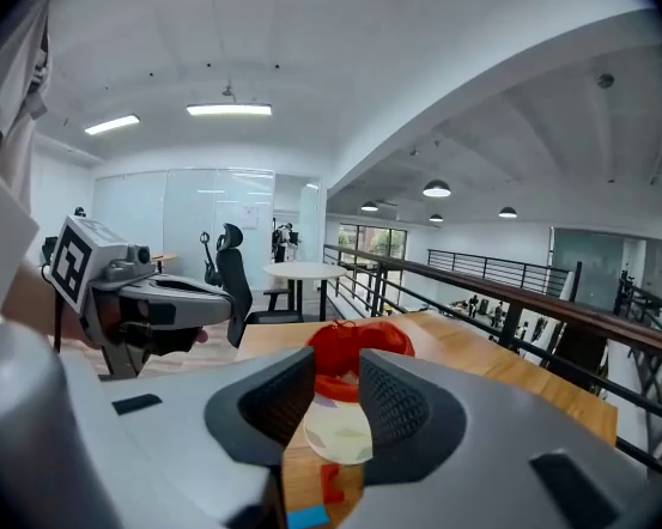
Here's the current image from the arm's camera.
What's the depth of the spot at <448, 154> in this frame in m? 3.45 metres
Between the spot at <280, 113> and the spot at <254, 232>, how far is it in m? 2.34 metres
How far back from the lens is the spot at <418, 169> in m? 4.44 metres
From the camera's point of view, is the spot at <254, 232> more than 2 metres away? Yes
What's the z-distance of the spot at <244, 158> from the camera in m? 2.92 metres
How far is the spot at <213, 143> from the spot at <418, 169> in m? 5.04 metres
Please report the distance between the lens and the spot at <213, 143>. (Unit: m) 2.68 metres
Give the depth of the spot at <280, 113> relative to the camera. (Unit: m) 2.72 metres
